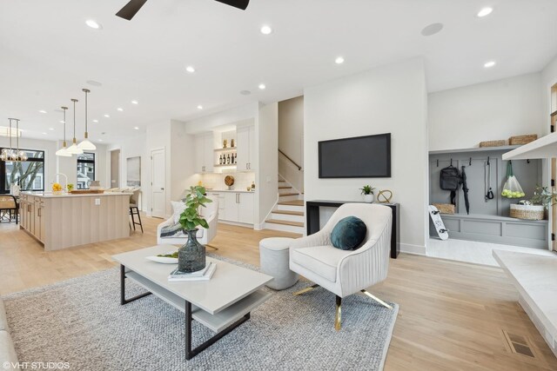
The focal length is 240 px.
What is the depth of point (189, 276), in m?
1.672
